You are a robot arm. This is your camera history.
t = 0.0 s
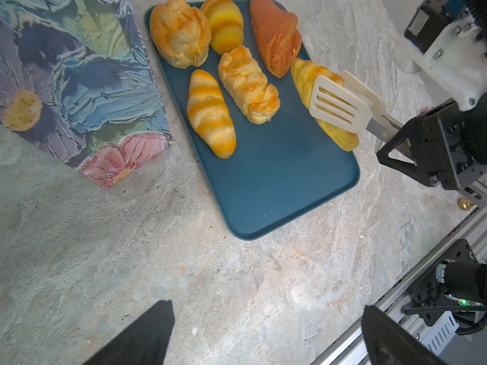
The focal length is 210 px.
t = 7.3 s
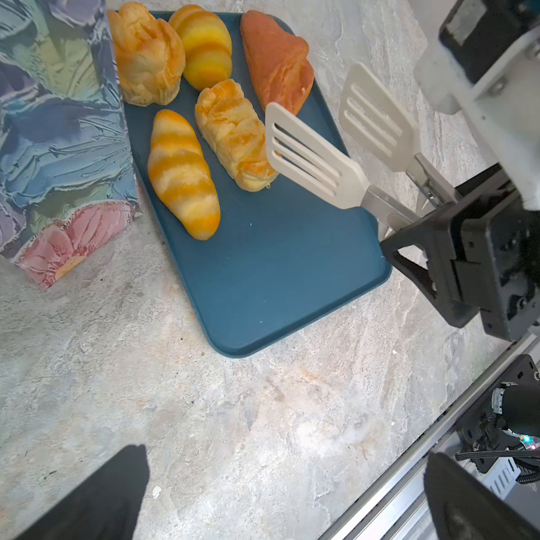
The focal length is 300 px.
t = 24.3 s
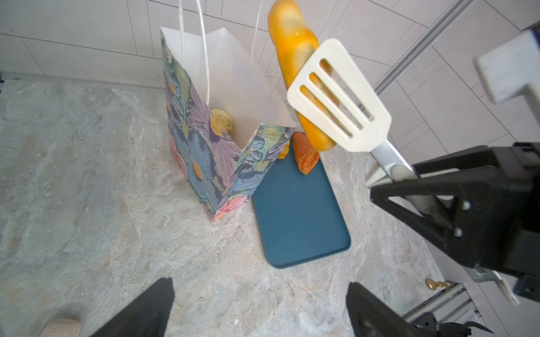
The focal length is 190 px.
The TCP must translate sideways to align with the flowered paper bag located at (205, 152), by 8.6 cm left.
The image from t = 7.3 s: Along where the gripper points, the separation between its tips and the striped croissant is 25.0 cm.
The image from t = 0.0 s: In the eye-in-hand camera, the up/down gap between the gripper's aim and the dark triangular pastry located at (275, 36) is 15.3 cm up.
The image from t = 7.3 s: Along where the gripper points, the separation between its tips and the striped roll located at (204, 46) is 34.3 cm.
